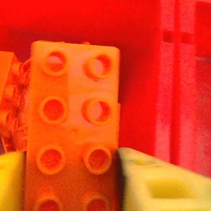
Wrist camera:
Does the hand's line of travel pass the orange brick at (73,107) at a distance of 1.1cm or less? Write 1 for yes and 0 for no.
0

